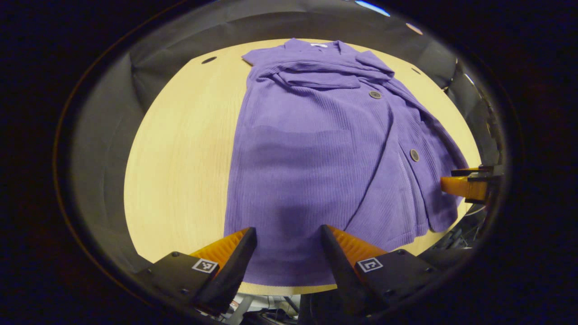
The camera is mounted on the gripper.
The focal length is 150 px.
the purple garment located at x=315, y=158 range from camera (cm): 16
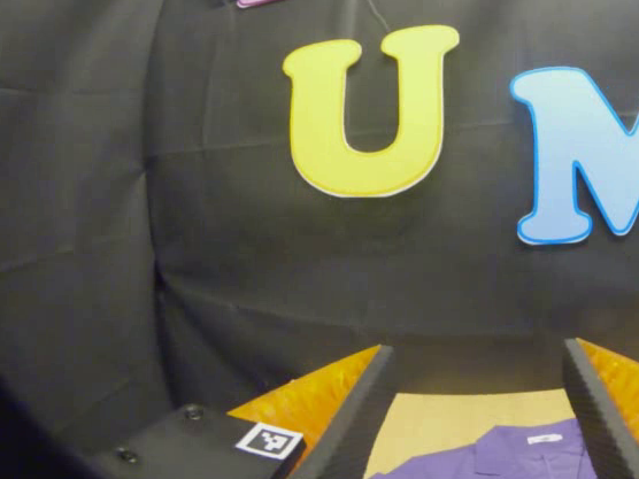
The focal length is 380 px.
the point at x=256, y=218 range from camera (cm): 81
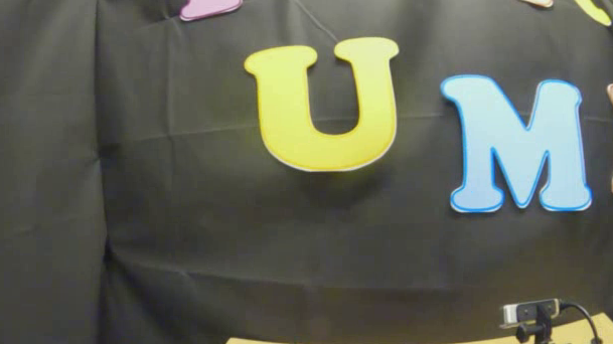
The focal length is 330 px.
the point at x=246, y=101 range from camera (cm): 78
